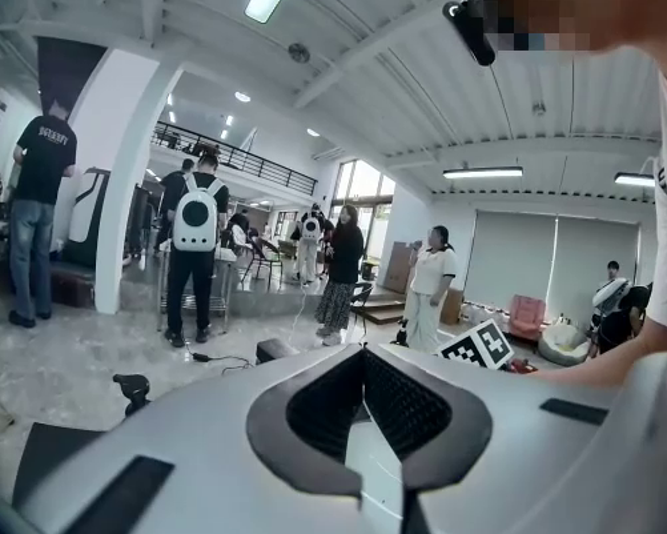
Depth to pixel <393, 108>, please.
Answer: 6.3 ft
Which one is more distant from the lens: pixel <527, 213> or pixel <342, 60>?
Answer: pixel <527, 213>
Pixel <402, 95> is it farther from camera than pixel <416, 60>? Return a boolean.
Answer: true
Depth to pixel <193, 340>, please.
Answer: 5.5 ft
Depth to pixel <203, 312>, please.
Answer: 5.6 ft
Can you estimate how far pixel <203, 312> is from pixel <393, 108>?
Answer: 9.8 ft
How far is pixel <402, 95> away from pixel <416, 60>?
Answer: 1.6 ft
